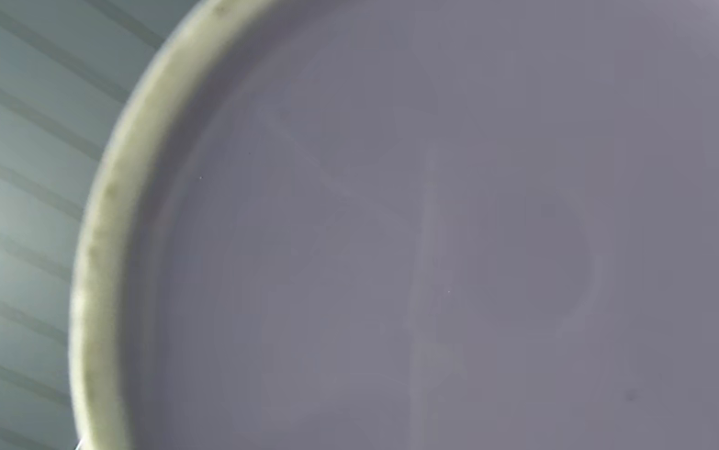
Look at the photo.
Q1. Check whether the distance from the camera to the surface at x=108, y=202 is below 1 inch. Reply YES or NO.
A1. NO

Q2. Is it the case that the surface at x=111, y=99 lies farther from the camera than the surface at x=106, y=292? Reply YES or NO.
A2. YES

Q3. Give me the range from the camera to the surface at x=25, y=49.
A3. 25.5 inches

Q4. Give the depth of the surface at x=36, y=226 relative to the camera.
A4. 26.2 inches

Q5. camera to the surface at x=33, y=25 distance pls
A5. 25.4 inches

